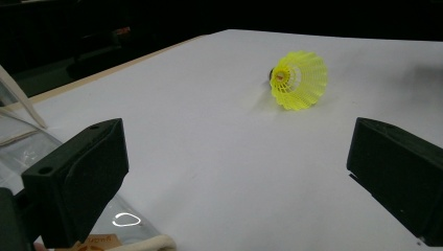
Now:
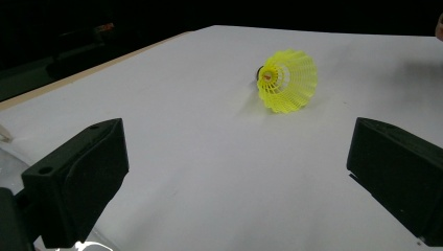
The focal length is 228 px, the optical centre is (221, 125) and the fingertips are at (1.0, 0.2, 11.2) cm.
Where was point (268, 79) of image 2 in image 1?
[280, 79]
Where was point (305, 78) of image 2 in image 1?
[316, 79]
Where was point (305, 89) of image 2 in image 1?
[315, 88]
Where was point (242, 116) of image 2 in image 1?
[255, 113]
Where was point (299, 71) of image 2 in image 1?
[310, 72]
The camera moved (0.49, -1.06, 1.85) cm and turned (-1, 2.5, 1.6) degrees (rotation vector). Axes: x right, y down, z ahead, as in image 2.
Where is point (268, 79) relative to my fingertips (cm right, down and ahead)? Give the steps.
Match in image 1: (280, 79)
Lens distortion: small
With the camera's turn undone = (280, 79) rotated by (1, -2.5, -1.6) degrees = (268, 74)
Shift in y = 74 - 79 = -5 px, too small to triangulate
Depth by eye: about 25.3 cm
Right of the camera = (x - centre x) * depth / focal length = (268 - 221) * 25.3 / 228 = 5.2 cm
Down from the camera = (y - centre y) * depth / focal length = (79 - 125) * 25.3 / 228 = -5.1 cm
Offset = (right, down, depth) - fingertips = (5.2, -5.1, 25.3) - (1.0, 0.2, 11.2) = (4.2, -5.3, 14.1) cm
If I closed now, would that point be between the fingertips? no
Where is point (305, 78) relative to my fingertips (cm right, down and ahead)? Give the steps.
Match in image 1: (316, 79)
Lens distortion: small
With the camera's turn undone = (316, 79) rotated by (1, -2.5, -1.6) degrees = (304, 73)
Shift in y = 73 - 78 = -5 px, too small to triangulate
Depth by eye: about 24.1 cm
Right of the camera = (x - centre x) * depth / focal length = (305 - 221) * 24.1 / 228 = 8.9 cm
Down from the camera = (y - centre y) * depth / focal length = (78 - 125) * 24.1 / 228 = -5.0 cm
Offset = (right, down, depth) - fingertips = (8.9, -5.0, 24.1) - (1.0, 0.2, 11.2) = (7.9, -5.2, 12.9) cm
If I closed now, would that point be between the fingertips? no
